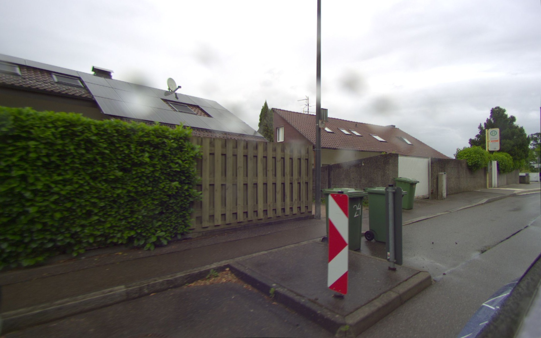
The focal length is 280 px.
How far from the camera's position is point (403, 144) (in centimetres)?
2774

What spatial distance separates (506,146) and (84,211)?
2650cm

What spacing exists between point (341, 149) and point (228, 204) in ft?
57.4

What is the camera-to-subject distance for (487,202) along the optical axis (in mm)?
11517

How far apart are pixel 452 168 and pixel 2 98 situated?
62.8 feet

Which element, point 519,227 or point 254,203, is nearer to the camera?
point 254,203

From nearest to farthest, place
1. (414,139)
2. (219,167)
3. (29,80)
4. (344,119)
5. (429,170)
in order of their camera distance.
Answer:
(219,167) → (29,80) → (429,170) → (344,119) → (414,139)

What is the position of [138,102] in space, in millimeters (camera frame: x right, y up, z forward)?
(-5611, 2661, 12255)

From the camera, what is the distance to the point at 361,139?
2451cm

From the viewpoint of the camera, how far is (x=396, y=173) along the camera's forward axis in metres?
10.3

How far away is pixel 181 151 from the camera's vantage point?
5.13 metres

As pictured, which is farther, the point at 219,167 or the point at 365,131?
the point at 365,131

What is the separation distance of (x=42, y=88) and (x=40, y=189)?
8.37 metres

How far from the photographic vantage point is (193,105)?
1588 centimetres

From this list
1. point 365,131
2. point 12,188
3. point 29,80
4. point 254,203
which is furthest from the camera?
point 365,131

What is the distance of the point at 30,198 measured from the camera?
3.65m

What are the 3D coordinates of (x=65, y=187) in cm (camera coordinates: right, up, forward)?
(-279, -28, 388)

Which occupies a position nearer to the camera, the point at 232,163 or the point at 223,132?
the point at 232,163

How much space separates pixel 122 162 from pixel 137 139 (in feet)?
1.40

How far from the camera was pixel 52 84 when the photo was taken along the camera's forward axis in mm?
10331

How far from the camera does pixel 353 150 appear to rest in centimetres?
2253

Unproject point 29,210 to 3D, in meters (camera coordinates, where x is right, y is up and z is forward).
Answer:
(-3.04, -0.55, 3.58)

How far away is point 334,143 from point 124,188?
18.7m
